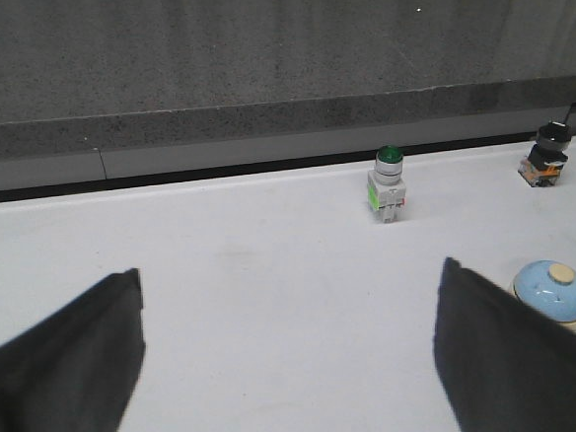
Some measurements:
Prompt: I want to know how far pixel (65, 420) is from the camera.
Response: 7.8 centimetres

Prompt: Could you estimate how much farther pixel (312, 289) is from the camera than pixel (327, 427)?
Response: 9.2 centimetres

Prompt: What's the as-the-crow-flies distance from pixel (327, 427) to pixel (282, 11)?
Response: 59.4 centimetres

Prompt: In this image, which is closer: pixel (271, 239) or pixel (282, 11)?
Response: pixel (271, 239)

Prompt: Give me the depth of pixel (414, 259).
Response: 47.3 centimetres

Prompt: From the camera's point of view, is pixel (356, 194) more than 120 centimetres away? Answer yes or no.
Response: no

